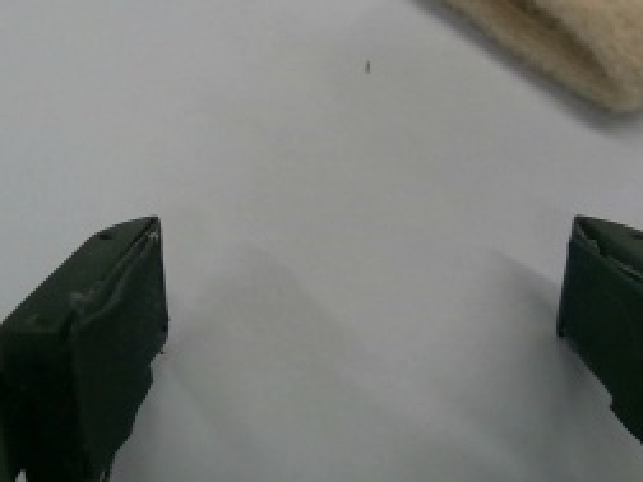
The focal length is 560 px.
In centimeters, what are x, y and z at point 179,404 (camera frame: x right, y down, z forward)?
(-2.6, 3.0, 10.2)

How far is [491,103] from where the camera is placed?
0.13m

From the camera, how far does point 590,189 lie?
0.12 meters

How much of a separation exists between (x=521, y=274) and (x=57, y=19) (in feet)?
0.45

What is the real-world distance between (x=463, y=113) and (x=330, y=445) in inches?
3.10

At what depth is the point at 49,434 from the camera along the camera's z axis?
64 mm

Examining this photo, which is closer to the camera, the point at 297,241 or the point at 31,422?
the point at 31,422

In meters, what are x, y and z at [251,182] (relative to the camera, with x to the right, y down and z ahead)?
(-0.016, -0.013, 0.122)

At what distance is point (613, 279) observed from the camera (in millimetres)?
77

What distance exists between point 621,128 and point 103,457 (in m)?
0.12

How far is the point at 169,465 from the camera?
9.8 cm

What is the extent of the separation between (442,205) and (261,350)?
0.05m

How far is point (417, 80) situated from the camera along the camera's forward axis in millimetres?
133

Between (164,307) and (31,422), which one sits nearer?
(31,422)

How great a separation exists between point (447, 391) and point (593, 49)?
79 mm

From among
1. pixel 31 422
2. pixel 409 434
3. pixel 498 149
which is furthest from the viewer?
pixel 498 149

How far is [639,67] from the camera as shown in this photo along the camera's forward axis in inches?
4.51

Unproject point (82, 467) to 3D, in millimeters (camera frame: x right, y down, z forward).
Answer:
(-28, 27, 66)

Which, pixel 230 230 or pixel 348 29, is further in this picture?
pixel 348 29

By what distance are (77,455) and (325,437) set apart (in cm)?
4.5

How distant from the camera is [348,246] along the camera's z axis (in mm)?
115

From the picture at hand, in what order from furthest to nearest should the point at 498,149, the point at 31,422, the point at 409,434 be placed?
the point at 498,149, the point at 409,434, the point at 31,422

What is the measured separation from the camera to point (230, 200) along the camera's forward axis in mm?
121
